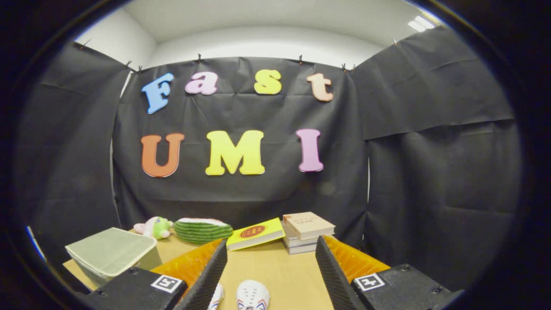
(1) Can you tell how far the bench at pixel x=284, y=276 is from the camera?
Solution: About 44.2 cm
(2) If I drew a straight line from the bench at pixel x=284, y=276 to the spot at x=406, y=132, how long would it be?
Solution: About 93.5 cm
(3) What's farther from the viewpoint: the spot at x=406, y=132 or the spot at x=344, y=84?
Solution: The spot at x=344, y=84
